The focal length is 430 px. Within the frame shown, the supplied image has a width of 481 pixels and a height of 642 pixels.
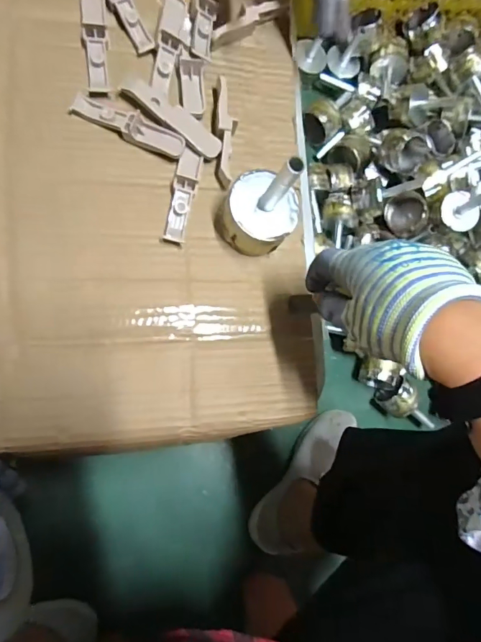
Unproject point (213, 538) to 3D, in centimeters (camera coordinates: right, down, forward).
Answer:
(-4.2, 34.2, 63.9)

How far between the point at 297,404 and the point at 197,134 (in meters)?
0.26

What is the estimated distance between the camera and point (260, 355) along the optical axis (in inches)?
15.05

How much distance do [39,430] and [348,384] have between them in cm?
50.6

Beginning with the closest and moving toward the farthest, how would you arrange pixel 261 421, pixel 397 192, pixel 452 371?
pixel 452 371 < pixel 261 421 < pixel 397 192

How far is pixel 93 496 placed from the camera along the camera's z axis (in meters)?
0.60

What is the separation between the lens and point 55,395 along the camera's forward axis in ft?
1.11

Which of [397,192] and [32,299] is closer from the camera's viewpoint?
[32,299]

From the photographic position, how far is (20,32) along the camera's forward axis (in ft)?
1.29

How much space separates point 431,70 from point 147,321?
2.286ft

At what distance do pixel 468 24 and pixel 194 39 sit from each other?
0.60 m

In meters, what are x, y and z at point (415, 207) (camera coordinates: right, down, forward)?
(0.281, -0.179, 0.713)

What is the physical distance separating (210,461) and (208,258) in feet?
1.24

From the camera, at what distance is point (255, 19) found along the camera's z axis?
43.0cm

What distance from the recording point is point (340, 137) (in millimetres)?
774

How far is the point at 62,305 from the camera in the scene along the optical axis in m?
0.35

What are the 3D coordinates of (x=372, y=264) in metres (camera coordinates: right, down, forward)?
(0.083, -0.034, 0.277)

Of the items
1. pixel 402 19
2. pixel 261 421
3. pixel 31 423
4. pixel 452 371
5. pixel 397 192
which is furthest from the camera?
pixel 402 19

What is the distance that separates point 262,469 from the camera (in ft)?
2.16

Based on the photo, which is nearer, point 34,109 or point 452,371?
point 452,371

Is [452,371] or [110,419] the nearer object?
[452,371]

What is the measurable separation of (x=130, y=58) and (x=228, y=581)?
0.69 m

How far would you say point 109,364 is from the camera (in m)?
0.35
